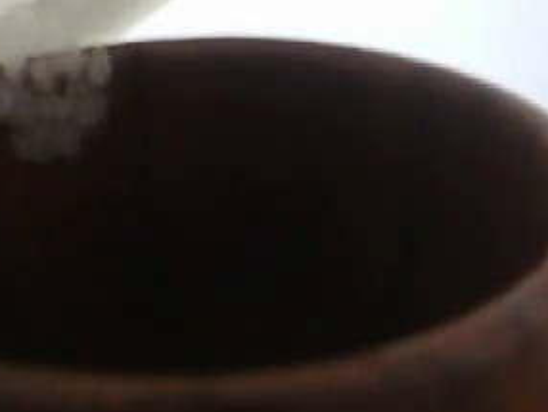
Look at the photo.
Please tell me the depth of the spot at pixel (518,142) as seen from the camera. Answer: I'd say 10.3 cm.
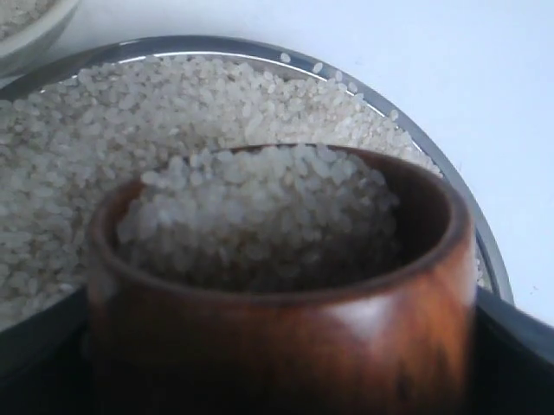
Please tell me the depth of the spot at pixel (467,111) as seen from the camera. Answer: I'd say 23.3 cm.
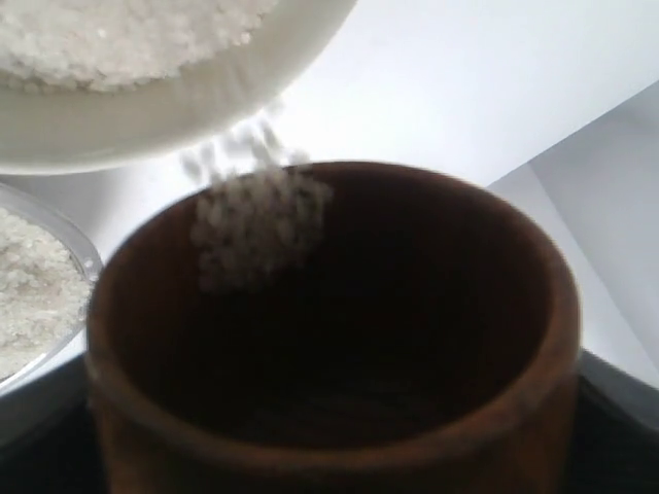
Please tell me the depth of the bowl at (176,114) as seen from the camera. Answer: I'd say 14.5 cm.
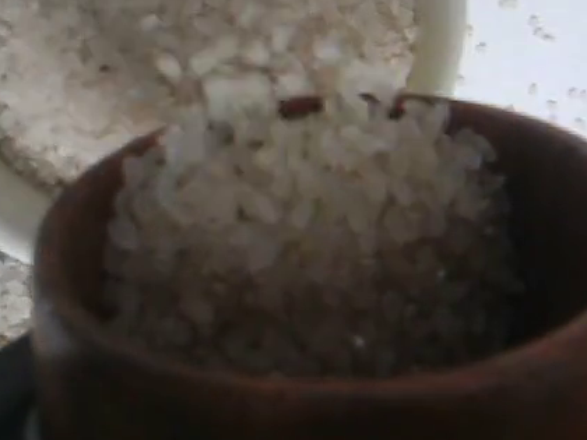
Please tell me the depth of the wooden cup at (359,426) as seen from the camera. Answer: I'd say 5.9 cm.
